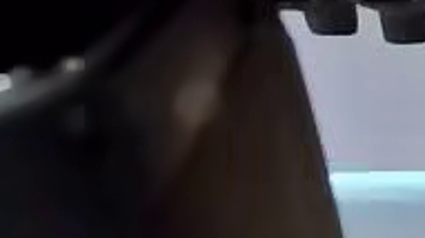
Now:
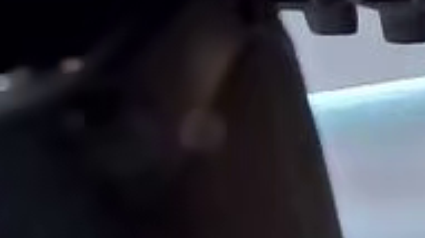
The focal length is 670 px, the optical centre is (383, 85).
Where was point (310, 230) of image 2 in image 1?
on the gripper
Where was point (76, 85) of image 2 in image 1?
on the gripper
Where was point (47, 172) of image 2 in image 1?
on the gripper
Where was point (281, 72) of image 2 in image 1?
on the gripper
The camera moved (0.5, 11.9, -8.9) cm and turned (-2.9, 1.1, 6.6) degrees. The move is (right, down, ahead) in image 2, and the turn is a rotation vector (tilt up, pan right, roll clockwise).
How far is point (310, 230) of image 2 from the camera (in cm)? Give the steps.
Match in image 1: it moves with the camera, so can't triangulate
Depth ~ 7.3 cm
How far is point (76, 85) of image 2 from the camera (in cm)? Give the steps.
Match in image 1: it moves with the camera, so can't triangulate
Depth ~ 4.7 cm
